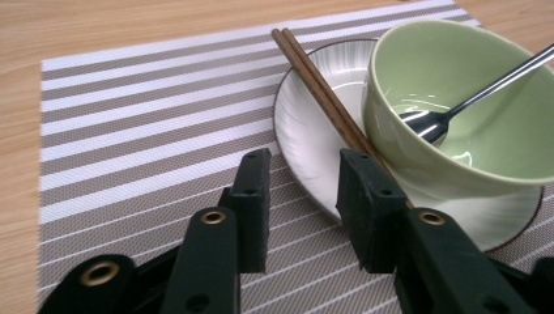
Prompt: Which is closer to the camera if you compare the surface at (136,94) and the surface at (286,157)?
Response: The surface at (286,157).

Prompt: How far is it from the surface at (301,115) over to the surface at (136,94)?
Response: Roughly 133 mm.

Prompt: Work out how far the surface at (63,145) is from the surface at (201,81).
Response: Roughly 112 mm.

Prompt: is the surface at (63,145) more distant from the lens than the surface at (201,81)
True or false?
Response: False.

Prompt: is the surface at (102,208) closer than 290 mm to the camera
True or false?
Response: True.

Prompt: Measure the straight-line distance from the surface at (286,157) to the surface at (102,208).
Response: Roughly 119 mm.

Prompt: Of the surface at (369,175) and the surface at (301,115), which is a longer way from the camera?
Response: The surface at (301,115).

